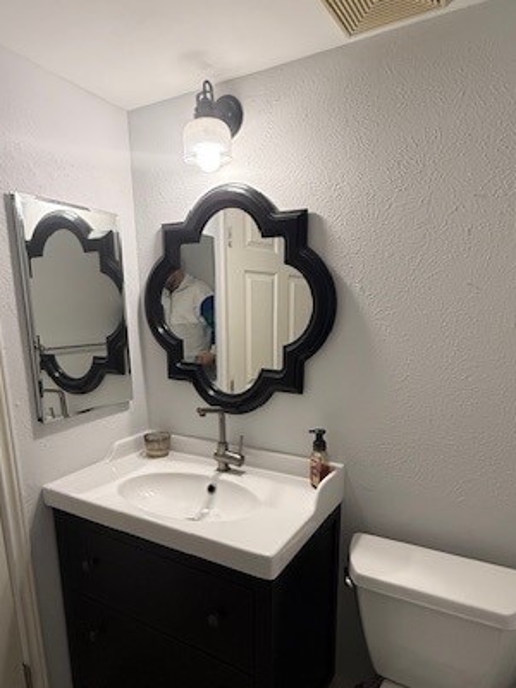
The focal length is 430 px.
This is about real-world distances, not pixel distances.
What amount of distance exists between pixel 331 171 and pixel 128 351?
2.98 ft

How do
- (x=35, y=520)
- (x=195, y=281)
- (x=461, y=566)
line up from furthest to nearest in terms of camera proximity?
1. (x=195, y=281)
2. (x=35, y=520)
3. (x=461, y=566)

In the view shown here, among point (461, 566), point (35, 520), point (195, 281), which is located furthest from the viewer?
point (195, 281)

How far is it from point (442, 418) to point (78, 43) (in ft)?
4.57

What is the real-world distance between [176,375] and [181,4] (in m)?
1.02

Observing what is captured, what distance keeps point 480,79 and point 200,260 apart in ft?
2.96

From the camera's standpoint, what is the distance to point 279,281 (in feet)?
4.54

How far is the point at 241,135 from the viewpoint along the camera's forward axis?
1.44m

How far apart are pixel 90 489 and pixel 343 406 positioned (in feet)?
2.75

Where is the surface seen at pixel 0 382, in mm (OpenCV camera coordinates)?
(-706, 119, 1182)

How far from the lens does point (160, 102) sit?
157 centimetres

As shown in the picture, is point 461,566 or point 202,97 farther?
point 202,97

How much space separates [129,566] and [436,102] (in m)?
1.47

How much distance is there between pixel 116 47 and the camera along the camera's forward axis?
1.26 metres

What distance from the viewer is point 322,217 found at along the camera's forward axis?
1.33 meters

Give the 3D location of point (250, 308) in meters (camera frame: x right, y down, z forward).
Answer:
(-0.02, -0.10, 1.44)

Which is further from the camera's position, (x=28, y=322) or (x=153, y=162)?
(x=153, y=162)

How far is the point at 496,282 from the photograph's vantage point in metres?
1.11

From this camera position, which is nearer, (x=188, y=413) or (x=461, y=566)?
(x=461, y=566)

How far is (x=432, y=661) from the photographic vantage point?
991mm

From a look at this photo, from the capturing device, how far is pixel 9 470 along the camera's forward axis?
119 centimetres

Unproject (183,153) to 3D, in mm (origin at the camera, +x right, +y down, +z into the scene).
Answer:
(-246, -606, 1523)

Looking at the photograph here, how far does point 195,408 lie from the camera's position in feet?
5.22
